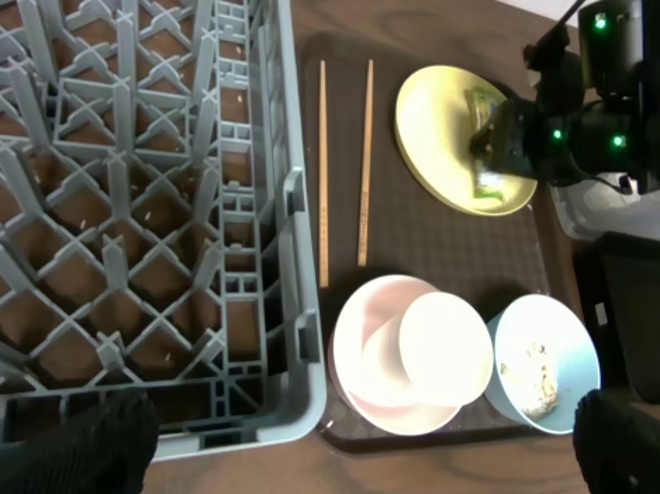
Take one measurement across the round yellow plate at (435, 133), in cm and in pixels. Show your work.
True size ~ 17.8 cm
Edge pixels: (432, 66), (485, 215)
Apparent size = sqrt((485 - 432)**2 + (215 - 66)**2) = 158 px
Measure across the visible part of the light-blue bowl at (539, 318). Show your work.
True size ~ 12.0 cm
Edge pixels: (540, 429), (546, 295)
Apparent size = sqrt((546 - 540)**2 + (429 - 295)**2) = 134 px
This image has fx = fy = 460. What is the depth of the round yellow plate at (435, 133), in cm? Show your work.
Distance from the camera = focal length * true size / apparent size = 460 * 17.8 / 158 = 51.8 cm
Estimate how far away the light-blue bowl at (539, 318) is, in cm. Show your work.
Distance from the camera = focal length * true size / apparent size = 460 * 12.0 / 134 = 41.2 cm
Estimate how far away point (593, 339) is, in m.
0.485
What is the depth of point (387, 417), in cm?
35.2
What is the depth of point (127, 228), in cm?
33.0
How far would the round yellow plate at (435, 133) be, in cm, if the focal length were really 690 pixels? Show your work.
Distance from the camera = focal length * true size / apparent size = 690 * 17.8 / 158 = 77.7 cm
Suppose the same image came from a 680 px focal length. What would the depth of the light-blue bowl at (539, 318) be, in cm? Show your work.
Distance from the camera = focal length * true size / apparent size = 680 * 12.0 / 134 = 60.9 cm
